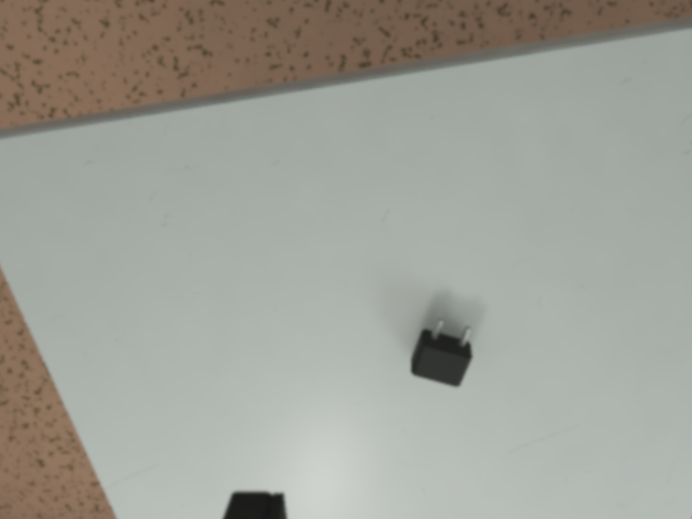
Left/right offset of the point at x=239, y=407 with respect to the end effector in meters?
0.129m to the left
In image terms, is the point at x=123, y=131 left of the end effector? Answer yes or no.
yes
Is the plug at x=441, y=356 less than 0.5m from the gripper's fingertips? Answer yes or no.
yes
